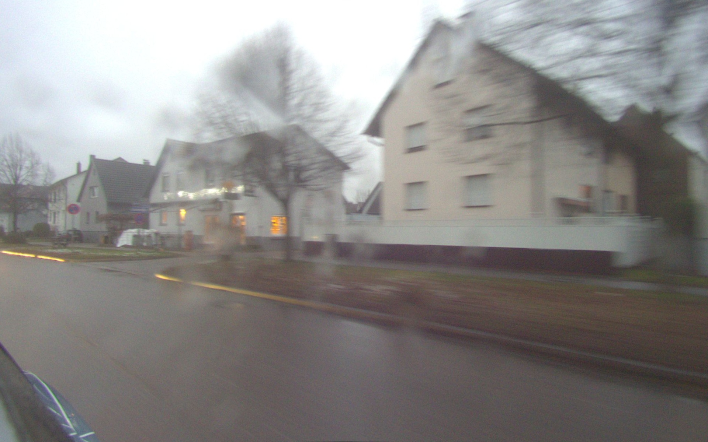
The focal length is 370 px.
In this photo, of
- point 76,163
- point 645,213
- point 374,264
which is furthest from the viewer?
point 76,163

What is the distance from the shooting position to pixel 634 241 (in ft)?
41.4

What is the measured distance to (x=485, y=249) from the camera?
1330 centimetres

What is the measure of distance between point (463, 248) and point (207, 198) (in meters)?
20.6

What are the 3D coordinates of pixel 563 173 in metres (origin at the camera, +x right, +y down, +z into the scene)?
(9.36, -1.96, 16.00)

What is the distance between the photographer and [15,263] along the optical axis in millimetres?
13958

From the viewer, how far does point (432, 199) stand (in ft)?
55.9

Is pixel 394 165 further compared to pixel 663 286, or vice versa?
pixel 394 165

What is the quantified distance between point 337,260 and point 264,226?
13.6 metres

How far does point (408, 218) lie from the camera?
15.3m

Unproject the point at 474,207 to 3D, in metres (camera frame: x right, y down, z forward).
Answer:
(5.28, -0.48, 15.50)

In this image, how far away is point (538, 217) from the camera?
12251 millimetres

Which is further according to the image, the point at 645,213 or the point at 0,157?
the point at 0,157

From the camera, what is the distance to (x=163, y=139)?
30917 mm

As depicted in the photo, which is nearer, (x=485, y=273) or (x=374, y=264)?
(x=485, y=273)

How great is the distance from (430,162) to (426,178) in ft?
2.34

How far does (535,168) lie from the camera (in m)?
14.0

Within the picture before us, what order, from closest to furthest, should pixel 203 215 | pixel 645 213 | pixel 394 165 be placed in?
1. pixel 645 213
2. pixel 394 165
3. pixel 203 215

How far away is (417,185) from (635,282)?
11.5 metres

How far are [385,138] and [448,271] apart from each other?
454 inches

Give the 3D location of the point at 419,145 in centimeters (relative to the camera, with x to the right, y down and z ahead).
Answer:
(338, -346, 1761)

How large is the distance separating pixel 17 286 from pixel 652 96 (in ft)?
46.4

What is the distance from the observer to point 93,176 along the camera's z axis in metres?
40.3
